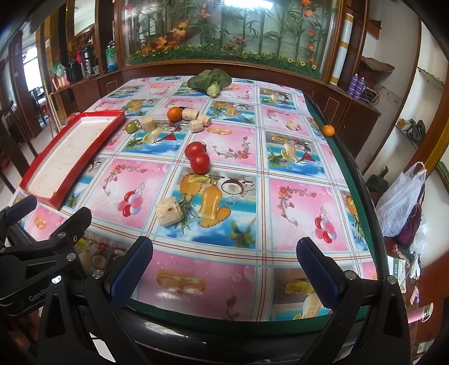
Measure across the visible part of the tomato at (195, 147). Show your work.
Physical span ~ 3.7 cm
Endpoints: (184, 153), (204, 144)
Apparent span = sqrt((204 - 184)**2 + (153 - 144)**2) = 22 px
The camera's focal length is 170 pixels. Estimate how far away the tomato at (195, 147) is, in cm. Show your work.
Depth = focal length * physical span / apparent span = 170 * 3.7 / 22 = 28.6 cm
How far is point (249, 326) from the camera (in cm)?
13.3
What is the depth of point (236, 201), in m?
0.24
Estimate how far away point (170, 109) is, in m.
0.34
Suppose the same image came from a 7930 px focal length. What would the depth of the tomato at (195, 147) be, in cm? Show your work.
Depth = focal length * physical span / apparent span = 7930 * 3.7 / 22 = 1333.7 cm
